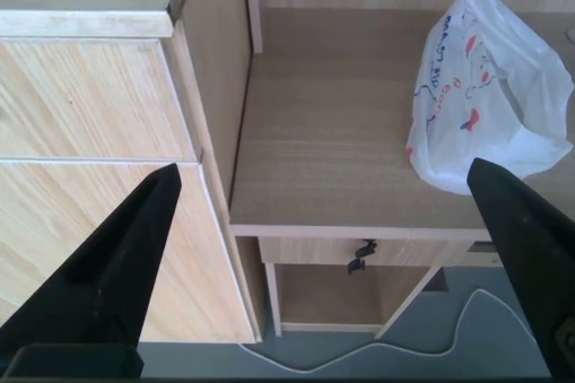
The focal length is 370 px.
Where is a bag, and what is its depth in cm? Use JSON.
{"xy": [495, 86], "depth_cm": 38.6}
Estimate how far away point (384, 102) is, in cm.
56.8
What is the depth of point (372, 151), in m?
0.513
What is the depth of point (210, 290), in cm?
64.8
